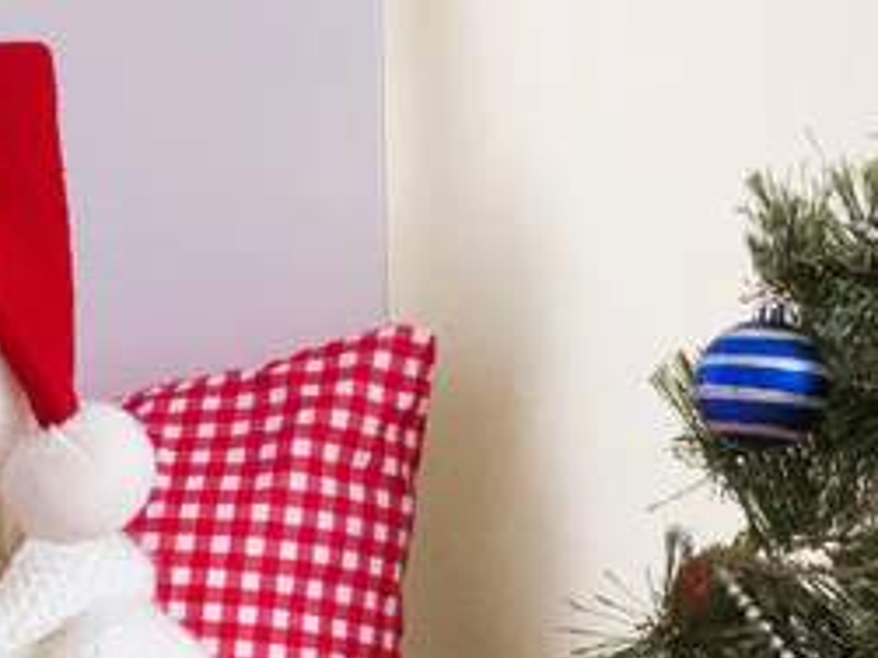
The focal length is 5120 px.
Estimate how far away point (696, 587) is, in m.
2.33
